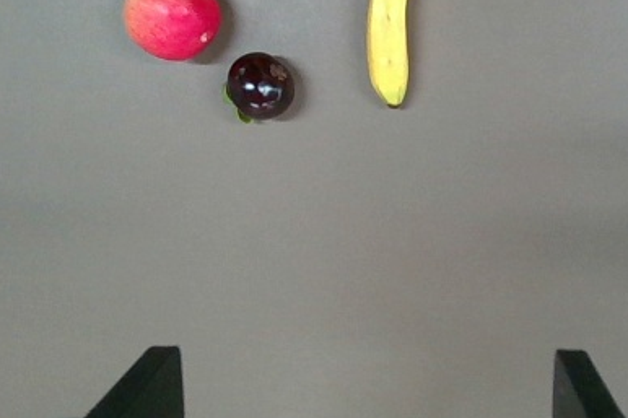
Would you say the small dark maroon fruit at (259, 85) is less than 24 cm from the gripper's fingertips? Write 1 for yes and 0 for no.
0
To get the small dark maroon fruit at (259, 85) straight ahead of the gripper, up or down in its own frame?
up
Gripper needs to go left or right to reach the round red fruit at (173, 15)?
left
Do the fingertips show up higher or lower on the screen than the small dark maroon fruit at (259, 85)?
lower
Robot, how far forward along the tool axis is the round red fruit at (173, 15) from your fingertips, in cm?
approximately 38.0 cm
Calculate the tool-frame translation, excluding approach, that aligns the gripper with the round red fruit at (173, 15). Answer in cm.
18.8 cm left, 13.8 cm up
